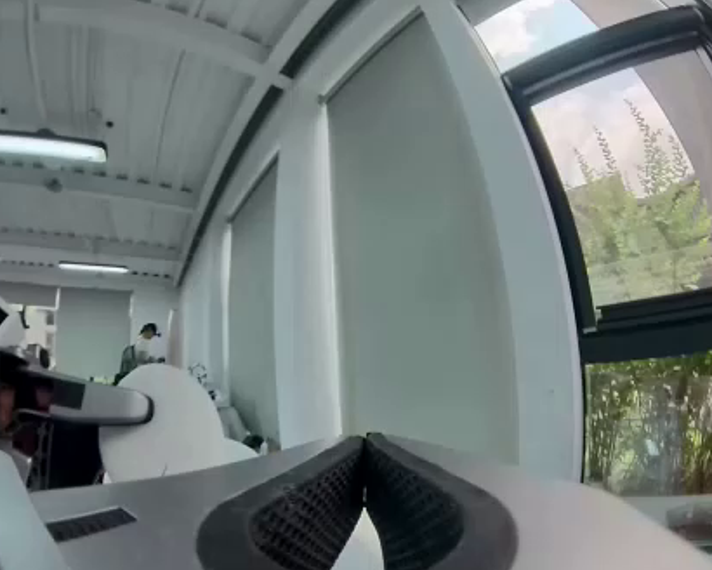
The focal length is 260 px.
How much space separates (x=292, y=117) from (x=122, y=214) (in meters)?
3.133

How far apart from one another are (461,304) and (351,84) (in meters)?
1.281

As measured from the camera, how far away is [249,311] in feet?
7.143

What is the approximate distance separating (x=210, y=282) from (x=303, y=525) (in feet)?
10.284

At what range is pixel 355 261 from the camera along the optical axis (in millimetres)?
1076

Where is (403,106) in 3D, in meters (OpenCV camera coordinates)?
(0.183, -0.699, 0.924)

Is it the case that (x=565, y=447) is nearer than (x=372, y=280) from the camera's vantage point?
Yes

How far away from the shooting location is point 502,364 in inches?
22.80

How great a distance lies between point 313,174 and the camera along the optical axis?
4.220ft

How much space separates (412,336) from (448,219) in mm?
376

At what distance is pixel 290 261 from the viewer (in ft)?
3.845

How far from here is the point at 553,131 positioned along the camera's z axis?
62.9 cm

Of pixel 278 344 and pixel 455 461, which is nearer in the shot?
pixel 455 461

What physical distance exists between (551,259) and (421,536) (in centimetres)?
57.9

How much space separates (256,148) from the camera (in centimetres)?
190.3

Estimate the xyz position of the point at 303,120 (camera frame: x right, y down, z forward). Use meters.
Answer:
(-0.299, -0.933, 1.362)

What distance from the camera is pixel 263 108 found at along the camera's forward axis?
1743mm

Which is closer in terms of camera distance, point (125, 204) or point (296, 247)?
point (296, 247)

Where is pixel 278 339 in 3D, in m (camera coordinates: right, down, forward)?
(-0.363, 0.254, 1.187)

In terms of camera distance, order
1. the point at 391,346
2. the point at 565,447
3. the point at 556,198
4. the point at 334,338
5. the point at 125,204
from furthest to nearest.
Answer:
the point at 125,204 > the point at 334,338 > the point at 391,346 > the point at 556,198 > the point at 565,447

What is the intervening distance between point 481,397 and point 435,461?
0.658 meters

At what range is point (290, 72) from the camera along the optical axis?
1424 mm

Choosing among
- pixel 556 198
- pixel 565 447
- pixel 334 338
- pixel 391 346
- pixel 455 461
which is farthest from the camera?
pixel 334 338
